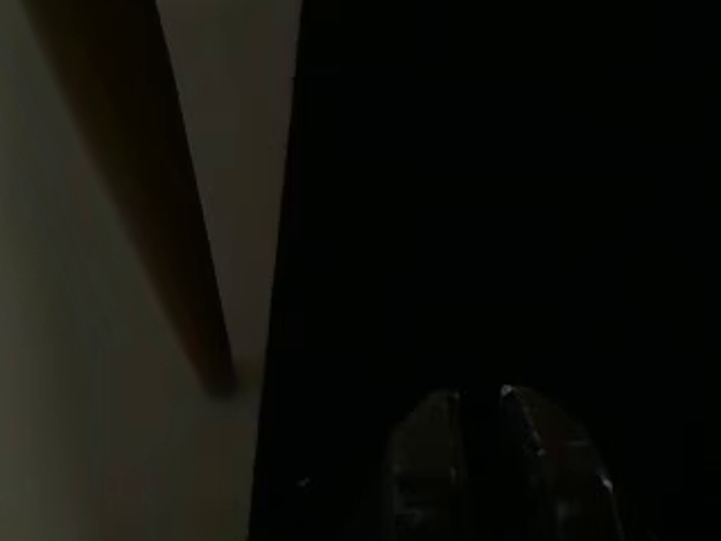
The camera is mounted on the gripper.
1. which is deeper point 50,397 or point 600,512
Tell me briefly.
It would be point 50,397.
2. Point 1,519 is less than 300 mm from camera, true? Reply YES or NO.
NO.
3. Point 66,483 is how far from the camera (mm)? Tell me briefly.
Point 66,483 sits about 753 mm away.
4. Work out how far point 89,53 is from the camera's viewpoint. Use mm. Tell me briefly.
Approximately 346 mm.
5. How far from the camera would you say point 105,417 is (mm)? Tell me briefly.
763 mm, roughly.
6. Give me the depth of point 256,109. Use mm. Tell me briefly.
About 822 mm from the camera.
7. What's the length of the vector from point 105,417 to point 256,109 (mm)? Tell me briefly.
290 mm
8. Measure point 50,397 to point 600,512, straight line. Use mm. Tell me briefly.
Just about 755 mm.
